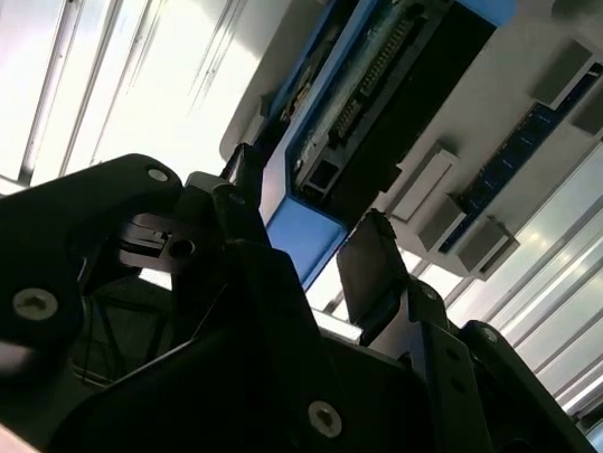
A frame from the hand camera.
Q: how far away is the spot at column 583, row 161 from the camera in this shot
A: 30.2 centimetres.
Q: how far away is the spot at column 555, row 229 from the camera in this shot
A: 32.8 centimetres.
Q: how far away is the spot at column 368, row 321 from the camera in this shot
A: 12.6 centimetres.
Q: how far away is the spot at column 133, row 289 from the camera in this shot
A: 127.2 centimetres.
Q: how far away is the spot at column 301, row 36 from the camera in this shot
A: 25.2 centimetres.
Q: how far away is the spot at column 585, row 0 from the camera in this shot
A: 12.1 centimetres.
